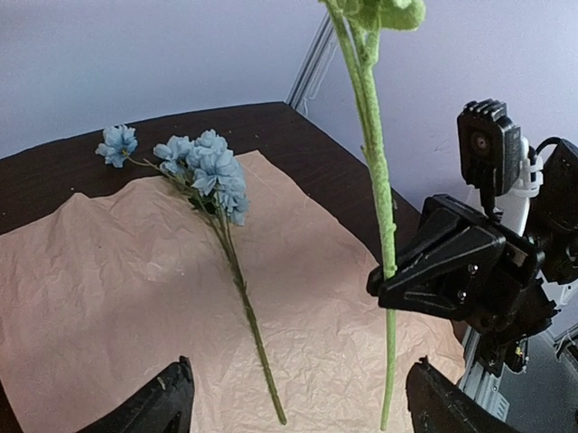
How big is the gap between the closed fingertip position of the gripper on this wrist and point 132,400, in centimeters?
5.4

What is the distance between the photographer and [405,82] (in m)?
0.65

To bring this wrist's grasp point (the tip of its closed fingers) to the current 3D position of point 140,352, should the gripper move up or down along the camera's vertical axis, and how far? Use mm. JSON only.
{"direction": "down", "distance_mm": 71}

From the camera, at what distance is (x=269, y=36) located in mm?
609

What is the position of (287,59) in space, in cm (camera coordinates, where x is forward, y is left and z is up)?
(70.9, 2.6, 42.9)

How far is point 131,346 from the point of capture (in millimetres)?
249

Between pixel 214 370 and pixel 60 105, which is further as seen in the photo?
pixel 60 105

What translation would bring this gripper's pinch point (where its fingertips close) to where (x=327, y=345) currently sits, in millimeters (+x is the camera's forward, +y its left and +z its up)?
(254, -35, -93)

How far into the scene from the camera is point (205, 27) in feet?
1.57

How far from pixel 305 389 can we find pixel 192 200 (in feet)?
0.97

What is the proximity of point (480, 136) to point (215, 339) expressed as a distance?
304mm

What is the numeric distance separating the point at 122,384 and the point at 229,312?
14.8cm

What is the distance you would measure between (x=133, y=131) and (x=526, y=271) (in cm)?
49.5

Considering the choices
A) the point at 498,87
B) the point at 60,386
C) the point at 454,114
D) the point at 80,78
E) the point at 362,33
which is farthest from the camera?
the point at 454,114

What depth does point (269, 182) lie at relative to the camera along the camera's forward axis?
532mm

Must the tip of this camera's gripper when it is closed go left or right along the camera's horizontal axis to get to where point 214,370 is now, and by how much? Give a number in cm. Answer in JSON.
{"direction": "left", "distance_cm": 8.6}

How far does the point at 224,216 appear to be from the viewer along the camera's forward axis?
41.2 cm

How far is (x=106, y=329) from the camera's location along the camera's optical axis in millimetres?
245

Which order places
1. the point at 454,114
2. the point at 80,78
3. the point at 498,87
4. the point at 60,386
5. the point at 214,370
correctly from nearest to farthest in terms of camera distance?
the point at 60,386 < the point at 214,370 < the point at 80,78 < the point at 498,87 < the point at 454,114

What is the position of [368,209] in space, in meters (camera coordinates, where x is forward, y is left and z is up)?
(0.596, -0.141, 0.031)

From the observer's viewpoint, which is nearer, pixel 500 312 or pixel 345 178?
pixel 500 312

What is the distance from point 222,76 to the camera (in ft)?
1.98

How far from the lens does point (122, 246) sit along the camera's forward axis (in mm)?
312

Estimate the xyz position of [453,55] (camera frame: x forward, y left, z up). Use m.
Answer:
(0.546, -0.350, 0.381)

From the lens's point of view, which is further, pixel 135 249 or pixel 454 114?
pixel 454 114

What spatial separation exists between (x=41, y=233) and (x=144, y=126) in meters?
0.30

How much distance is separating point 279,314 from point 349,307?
0.10 meters
